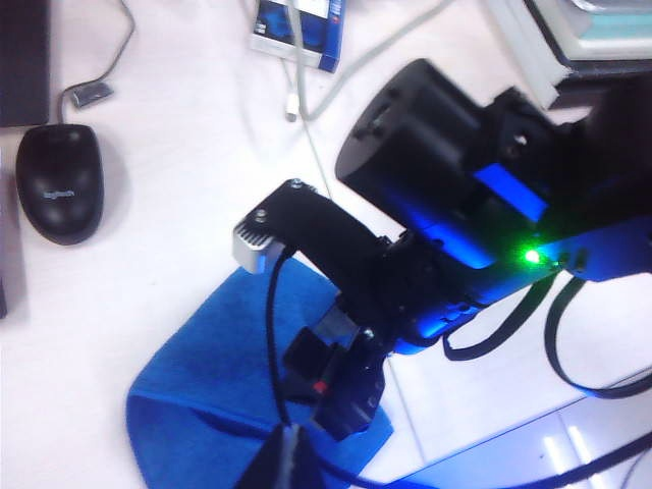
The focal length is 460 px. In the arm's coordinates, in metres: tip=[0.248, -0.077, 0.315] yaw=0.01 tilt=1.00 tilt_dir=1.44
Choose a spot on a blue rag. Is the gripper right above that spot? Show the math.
Blue rag: pixel (202, 415)
Spot straight below the gripper: (232, 469)
Gap right in the picture ~ -0.027 m
Gap up in the picture ~ 0.036 m
Picture right, in the arm's axes = (cos(yaw), sin(yaw)) = (cos(0.01), sin(0.01)) = (1.000, 0.010)
Picture up, in the arm's axes = (-sin(yaw), cos(yaw)) = (-0.010, 1.000)
Move = gap right * picture right + gap up * picture up = -0.027 * (1.000, 0.010) + 0.036 * (-0.010, 1.000) = (-0.027, 0.036) m
New position = tip + move = (0.248, -0.077) + (-0.027, 0.036) = (0.221, -0.041) m
Distance to move = sqrt((-0.027)**2 + 0.036**2) = 0.045 m
Lined up (within 0.02 m)? 0.045 >= 0.02, so no
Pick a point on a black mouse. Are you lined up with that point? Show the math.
Black mouse: pixel (59, 180)
Spot straight below the gripper: (232, 469)
Gap right in the picture ~ -0.158 m
Gap up in the picture ~ 0.200 m
Picture right, in the arm's axes = (cos(yaw), sin(yaw)) = (cos(0.01), sin(0.01)) = (1.000, 0.010)
Picture up, in the arm's axes = (-sin(yaw), cos(yaw)) = (-0.010, 1.000)
Move = gap right * picture right + gap up * picture up = -0.158 * (1.000, 0.010) + 0.200 * (-0.010, 1.000) = (-0.160, 0.198) m
New position = tip + move = (0.248, -0.077) + (-0.160, 0.198) = (0.088, 0.121) m
Distance to move = sqrt((-0.160)**2 + 0.198**2) = 0.255 m
Lined up (within 0.02 m)? 0.255 >= 0.02, so no
